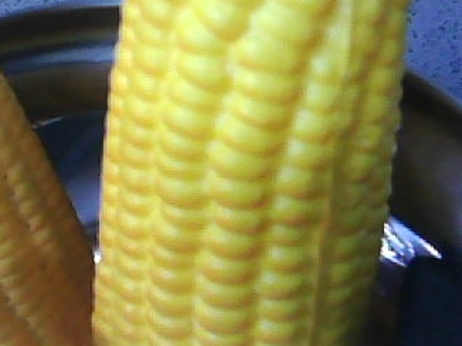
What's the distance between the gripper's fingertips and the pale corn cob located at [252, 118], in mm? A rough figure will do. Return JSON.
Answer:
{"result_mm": 43}
